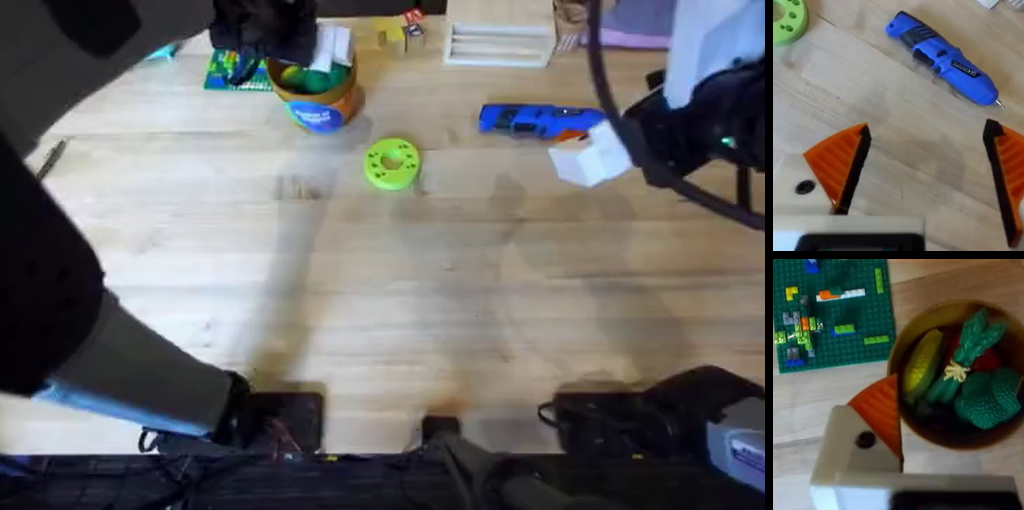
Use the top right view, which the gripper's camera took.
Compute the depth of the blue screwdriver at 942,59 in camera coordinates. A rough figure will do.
0.39 m
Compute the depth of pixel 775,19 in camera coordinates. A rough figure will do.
0.38 m
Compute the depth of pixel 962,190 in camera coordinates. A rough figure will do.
0.42 m
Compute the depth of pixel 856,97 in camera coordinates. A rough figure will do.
0.40 m
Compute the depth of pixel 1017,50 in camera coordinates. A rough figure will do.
0.46 m
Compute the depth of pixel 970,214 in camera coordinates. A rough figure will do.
0.41 m
